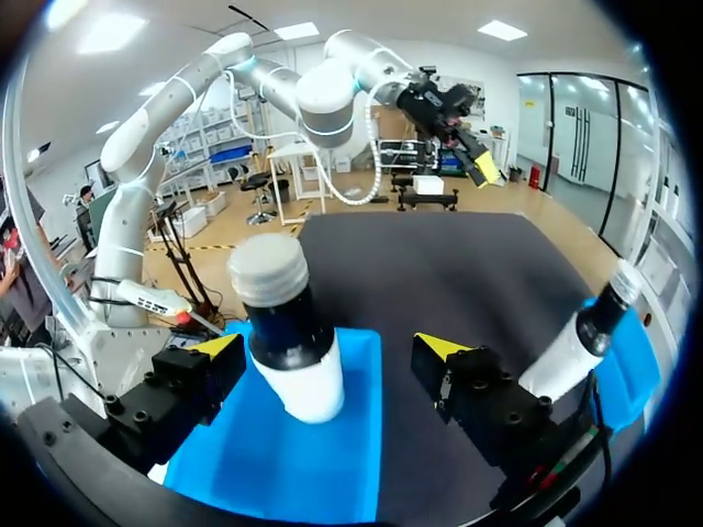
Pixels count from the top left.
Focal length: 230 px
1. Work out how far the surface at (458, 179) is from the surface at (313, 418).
approx. 3.8 m
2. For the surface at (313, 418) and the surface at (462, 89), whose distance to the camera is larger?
the surface at (462, 89)
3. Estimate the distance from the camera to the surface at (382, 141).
approx. 3.2 m
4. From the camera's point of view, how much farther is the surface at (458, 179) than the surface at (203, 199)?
approx. 0.5 m
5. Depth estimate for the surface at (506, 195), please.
approx. 2.6 m
